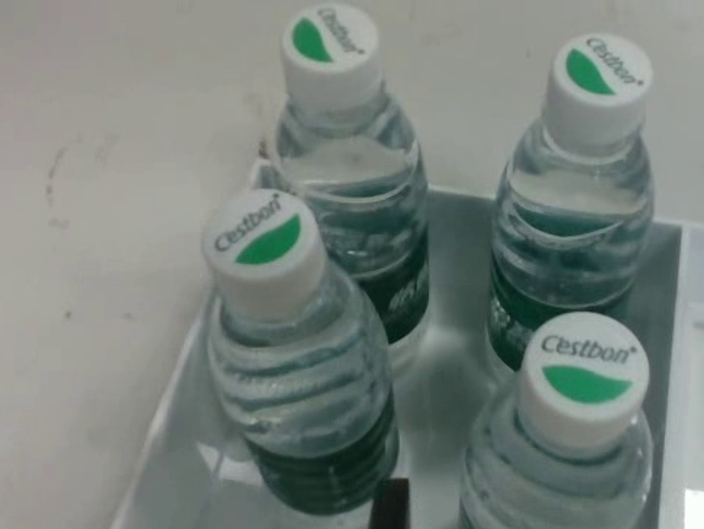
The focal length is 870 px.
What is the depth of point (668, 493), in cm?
32.2
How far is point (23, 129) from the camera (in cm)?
51.3
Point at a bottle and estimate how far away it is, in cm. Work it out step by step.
Position in the image: (556, 478)
Edges: (482, 413), (637, 515)
Apparent span = sqrt((637 - 482)^2 + (515 - 413)^2) = 186 px
Actual span ≈ 5.7 cm
Distance from the camera = focal length * actual span / apparent span = 870 * 5.7 / 186 = 26.7 cm
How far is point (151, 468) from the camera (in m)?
0.33
